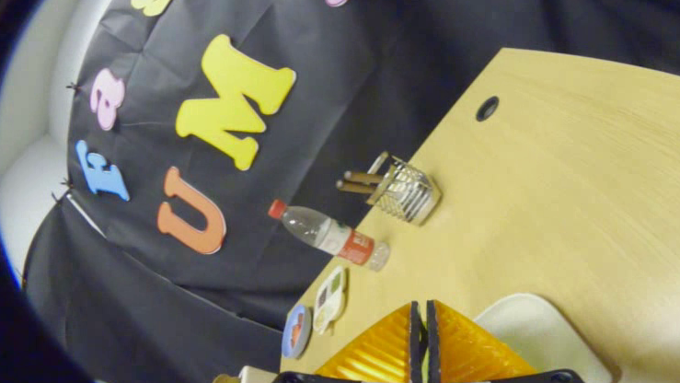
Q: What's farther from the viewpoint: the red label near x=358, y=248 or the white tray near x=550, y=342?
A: red label
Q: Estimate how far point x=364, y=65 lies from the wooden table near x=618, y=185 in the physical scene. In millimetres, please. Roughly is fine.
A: 666
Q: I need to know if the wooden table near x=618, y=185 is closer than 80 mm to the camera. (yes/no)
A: No.
